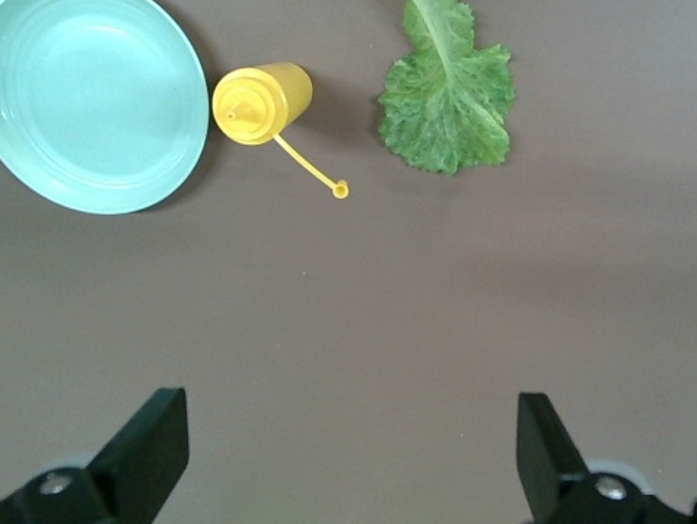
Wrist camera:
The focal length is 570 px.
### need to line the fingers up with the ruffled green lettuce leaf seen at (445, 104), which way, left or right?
Right!

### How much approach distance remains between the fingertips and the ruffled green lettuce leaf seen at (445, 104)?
About 32.1 centimetres.

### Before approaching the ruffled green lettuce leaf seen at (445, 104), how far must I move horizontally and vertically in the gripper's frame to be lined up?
Right: 5.6 centimetres, up: 10.2 centimetres.

